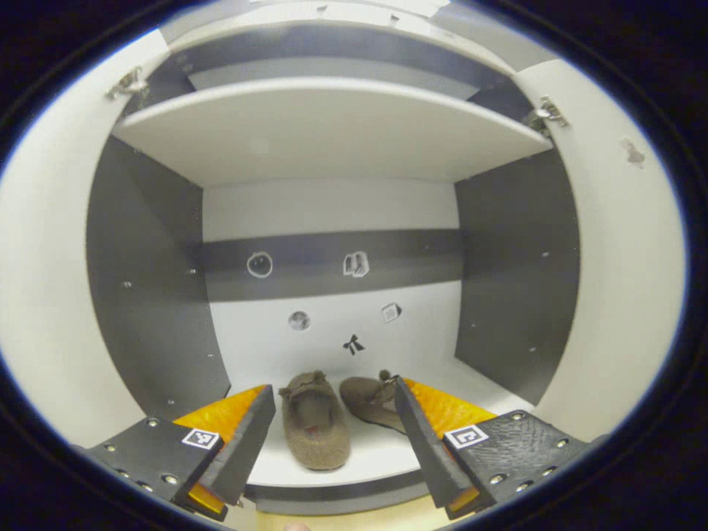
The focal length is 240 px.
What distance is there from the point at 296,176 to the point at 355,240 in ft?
0.546

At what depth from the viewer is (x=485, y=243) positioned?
39.6cm

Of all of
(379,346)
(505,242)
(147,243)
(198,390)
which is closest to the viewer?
(147,243)

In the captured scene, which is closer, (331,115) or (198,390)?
(331,115)

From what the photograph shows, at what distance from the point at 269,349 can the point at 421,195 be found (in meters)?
0.443

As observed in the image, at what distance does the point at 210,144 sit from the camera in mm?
206

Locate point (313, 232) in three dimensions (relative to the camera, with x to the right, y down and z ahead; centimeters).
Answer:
(-6.9, -6.5, 39.8)

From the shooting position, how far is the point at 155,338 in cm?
17.9

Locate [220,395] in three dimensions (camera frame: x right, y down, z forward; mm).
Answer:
(-232, 267, 309)

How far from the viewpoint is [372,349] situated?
435mm

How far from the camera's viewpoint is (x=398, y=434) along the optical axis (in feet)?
0.870

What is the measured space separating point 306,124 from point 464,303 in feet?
1.551

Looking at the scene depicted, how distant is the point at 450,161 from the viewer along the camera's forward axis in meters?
0.327

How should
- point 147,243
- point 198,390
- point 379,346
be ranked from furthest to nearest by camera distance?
point 379,346 → point 198,390 → point 147,243

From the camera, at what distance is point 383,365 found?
0.443m

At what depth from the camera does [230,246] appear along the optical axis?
1.210ft

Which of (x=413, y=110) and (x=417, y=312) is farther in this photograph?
(x=417, y=312)

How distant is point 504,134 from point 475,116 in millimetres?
65

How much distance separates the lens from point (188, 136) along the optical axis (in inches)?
6.72

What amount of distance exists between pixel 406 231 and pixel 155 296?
41.3 cm

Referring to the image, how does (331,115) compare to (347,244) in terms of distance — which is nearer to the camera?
(331,115)

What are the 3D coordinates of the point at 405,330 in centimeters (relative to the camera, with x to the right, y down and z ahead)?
(10.6, 14.6, 44.5)

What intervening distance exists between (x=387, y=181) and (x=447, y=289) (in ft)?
0.881
